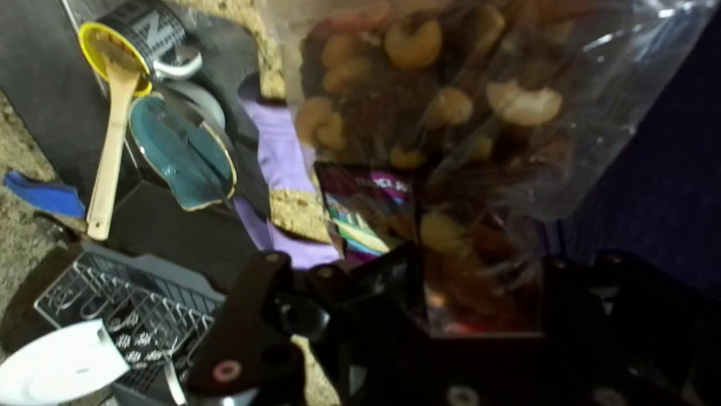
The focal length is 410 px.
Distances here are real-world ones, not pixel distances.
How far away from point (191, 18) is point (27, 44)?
23.7cm

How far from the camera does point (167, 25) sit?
0.50 m

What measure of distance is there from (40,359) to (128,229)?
30.7cm

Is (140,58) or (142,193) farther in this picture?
(142,193)

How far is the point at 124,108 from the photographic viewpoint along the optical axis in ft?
1.71

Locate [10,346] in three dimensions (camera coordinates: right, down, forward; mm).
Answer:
(-711, 287, 836)

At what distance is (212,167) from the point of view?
622mm

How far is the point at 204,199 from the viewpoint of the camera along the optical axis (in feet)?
2.21

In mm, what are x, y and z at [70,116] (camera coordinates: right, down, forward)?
(-449, -136, 636)

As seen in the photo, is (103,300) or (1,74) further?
(103,300)

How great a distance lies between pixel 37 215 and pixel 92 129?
22.0 centimetres

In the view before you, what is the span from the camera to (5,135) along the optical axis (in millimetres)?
581

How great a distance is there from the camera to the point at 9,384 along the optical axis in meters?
0.77

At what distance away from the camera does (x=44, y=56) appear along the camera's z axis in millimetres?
572

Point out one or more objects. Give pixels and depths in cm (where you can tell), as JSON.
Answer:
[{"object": "dish rack", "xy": [129, 316]}, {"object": "teal dish", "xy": [183, 153], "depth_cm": 61.8}, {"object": "plastic bag", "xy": [450, 113]}]

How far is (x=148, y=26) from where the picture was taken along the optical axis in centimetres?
48.6

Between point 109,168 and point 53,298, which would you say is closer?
point 109,168

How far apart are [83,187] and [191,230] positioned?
189 mm
